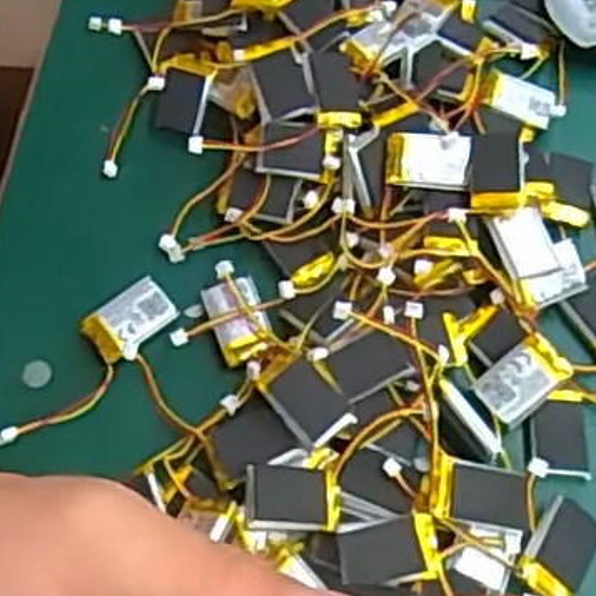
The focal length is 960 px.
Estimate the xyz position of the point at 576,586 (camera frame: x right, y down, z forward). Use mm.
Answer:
(91, 93, 334)

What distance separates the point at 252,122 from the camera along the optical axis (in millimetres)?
385

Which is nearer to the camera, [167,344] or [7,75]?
[167,344]

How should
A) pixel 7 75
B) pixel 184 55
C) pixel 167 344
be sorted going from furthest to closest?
pixel 7 75
pixel 184 55
pixel 167 344

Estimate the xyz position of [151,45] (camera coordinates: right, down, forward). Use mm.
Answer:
(-65, -111, 411)

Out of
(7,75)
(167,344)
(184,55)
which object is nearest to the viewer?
(167,344)

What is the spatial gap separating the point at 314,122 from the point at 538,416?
0.452 ft

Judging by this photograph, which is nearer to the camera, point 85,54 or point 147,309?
point 147,309

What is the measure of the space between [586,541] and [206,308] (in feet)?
0.508

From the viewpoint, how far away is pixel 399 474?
34.0cm

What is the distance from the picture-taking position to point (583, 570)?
1.104 ft

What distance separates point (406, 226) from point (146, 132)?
123mm

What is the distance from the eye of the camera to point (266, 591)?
19.5cm

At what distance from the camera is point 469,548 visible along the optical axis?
33.4 cm

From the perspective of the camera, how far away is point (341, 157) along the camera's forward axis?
0.378 m

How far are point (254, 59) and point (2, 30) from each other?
3.854 ft

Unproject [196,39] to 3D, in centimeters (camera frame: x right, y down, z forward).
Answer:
(-4.5, -11.3, 41.1)

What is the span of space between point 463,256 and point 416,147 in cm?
4.6

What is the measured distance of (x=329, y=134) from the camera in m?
0.381

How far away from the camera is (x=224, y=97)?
0.398 meters

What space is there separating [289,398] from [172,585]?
5.67 inches

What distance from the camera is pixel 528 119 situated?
417mm
